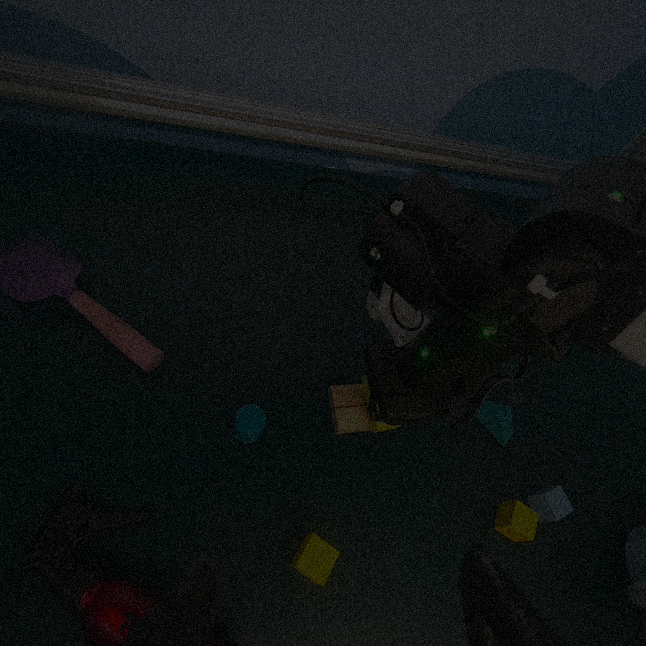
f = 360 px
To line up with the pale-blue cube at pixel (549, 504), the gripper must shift right.
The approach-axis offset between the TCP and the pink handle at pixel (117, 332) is 274 millimetres.
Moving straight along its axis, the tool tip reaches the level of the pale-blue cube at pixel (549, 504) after 239 millimetres.
